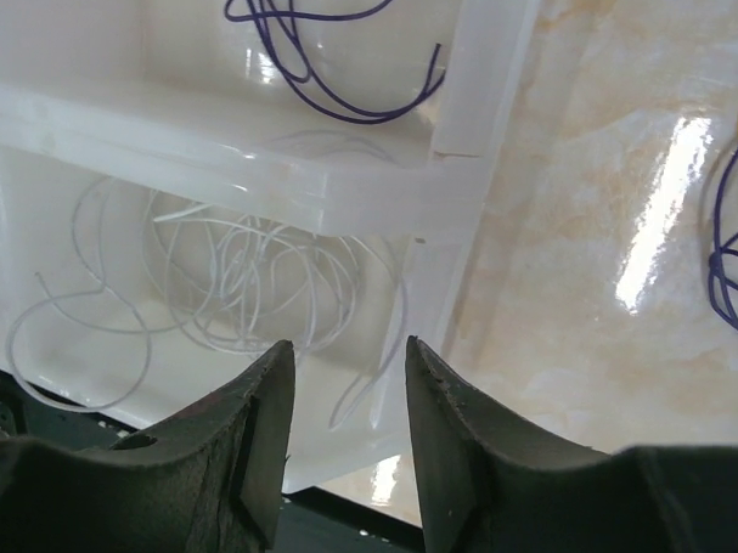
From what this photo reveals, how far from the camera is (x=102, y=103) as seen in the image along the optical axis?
0.16m

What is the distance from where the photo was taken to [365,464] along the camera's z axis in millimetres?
205

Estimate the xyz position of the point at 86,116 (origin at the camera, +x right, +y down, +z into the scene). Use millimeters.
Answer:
(-92, -52, 153)

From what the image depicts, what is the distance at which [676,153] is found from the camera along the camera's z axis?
0.569ft

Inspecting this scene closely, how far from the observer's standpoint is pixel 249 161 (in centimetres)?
14.0

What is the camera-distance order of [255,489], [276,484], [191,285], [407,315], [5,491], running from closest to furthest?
[5,491] < [255,489] < [276,484] < [407,315] < [191,285]

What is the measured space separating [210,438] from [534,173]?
0.531ft

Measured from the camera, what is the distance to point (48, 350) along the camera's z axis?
21.5cm

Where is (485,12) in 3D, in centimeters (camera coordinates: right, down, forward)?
(3.4, -7.7, 14.0)

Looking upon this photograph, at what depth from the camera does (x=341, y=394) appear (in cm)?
23.1

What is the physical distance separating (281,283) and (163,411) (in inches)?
3.19

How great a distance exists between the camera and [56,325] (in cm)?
21.8

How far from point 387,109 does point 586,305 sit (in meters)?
0.12

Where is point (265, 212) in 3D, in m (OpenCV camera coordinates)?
(-0.031, -0.020, 0.145)

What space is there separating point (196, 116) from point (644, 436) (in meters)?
0.23

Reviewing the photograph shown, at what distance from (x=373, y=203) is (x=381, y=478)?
7.48 inches

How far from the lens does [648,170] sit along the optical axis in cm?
17.8

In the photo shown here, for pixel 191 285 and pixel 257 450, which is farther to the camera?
pixel 191 285

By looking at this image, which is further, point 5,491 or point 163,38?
point 163,38

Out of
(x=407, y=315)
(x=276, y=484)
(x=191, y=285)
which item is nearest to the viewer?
(x=276, y=484)

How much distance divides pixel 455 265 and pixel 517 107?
0.217 feet

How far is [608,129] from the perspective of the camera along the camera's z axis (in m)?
0.18

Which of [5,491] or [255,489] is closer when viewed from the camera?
[5,491]
